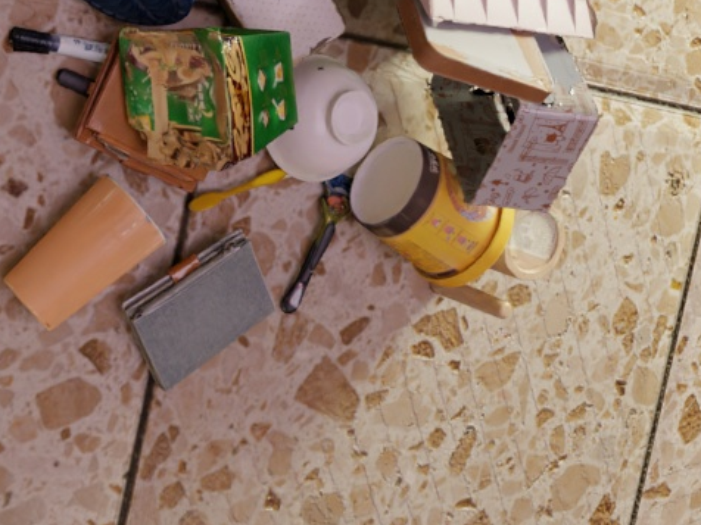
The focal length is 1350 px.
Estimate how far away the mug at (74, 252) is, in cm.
112.3
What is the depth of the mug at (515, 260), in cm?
132.0
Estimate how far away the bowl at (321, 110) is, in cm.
122.0
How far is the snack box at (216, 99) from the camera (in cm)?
109.5
